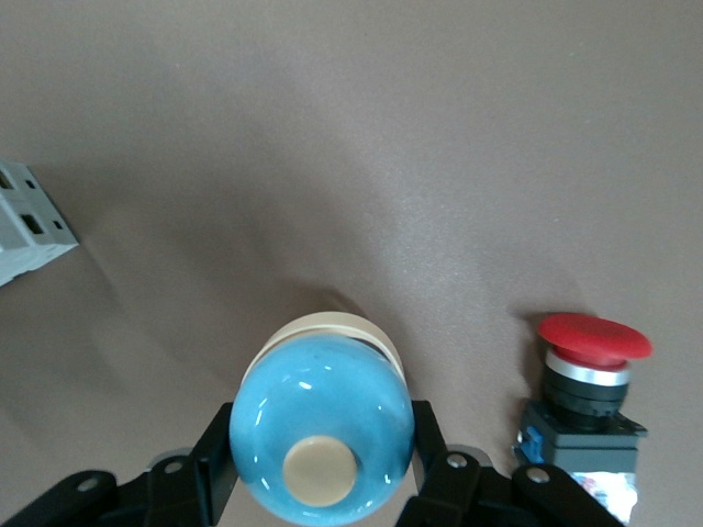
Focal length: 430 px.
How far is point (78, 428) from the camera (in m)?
0.173
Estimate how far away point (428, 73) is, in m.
0.164
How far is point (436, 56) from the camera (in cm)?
16.4
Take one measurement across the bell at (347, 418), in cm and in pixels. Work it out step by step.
Actual span ≈ 5.5 cm
Edges: (231, 418), (413, 418)
Apparent span = 413 - 231 = 182 px
